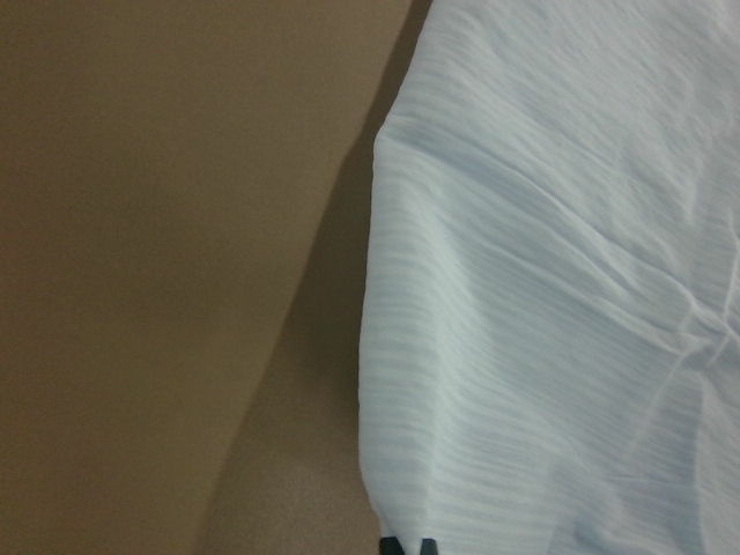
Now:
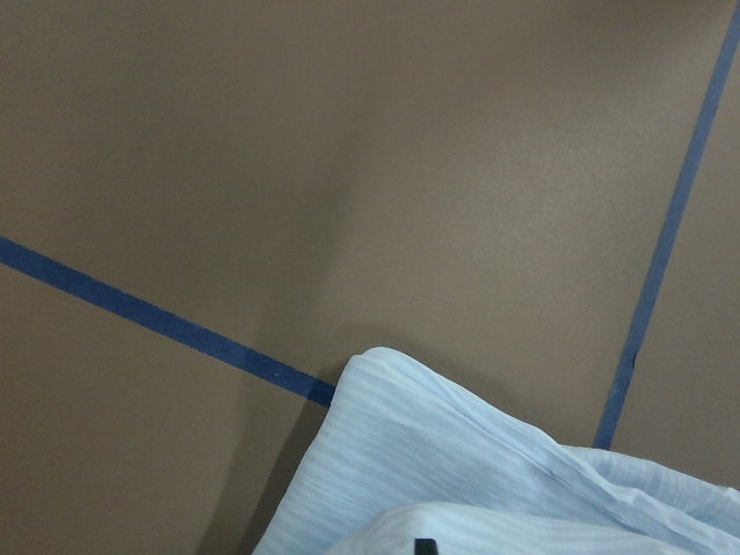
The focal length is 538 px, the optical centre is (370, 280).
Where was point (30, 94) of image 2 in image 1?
out of view
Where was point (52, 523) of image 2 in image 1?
out of view
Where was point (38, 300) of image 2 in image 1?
out of view
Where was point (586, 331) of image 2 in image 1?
out of view
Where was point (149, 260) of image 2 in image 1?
out of view
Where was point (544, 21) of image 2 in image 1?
out of view
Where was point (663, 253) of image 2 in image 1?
out of view
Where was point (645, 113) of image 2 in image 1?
out of view
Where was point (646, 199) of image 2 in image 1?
out of view
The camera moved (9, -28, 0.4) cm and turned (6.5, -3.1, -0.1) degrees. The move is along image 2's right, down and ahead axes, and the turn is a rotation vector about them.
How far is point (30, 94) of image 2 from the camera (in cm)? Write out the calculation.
Same point in image 1: out of view, so can't triangulate
Estimated depth ≈ 22.9 cm
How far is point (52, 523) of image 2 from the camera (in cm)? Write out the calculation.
Same point in image 1: out of view, so can't triangulate
Estimated depth ≈ 21.3 cm
